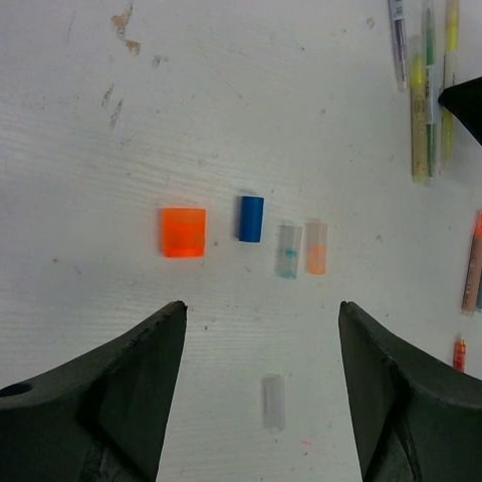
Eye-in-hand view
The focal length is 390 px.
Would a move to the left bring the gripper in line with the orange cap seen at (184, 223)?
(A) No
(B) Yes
(B) Yes
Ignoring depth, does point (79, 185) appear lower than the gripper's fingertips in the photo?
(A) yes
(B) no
(B) no
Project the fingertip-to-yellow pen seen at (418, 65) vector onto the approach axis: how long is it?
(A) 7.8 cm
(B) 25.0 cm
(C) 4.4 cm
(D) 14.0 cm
(B) 25.0 cm
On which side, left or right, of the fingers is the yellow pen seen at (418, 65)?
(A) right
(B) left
(A) right
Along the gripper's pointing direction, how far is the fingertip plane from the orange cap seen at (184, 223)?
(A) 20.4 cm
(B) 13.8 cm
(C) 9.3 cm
(C) 9.3 cm
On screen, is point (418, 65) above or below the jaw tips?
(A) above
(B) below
(A) above
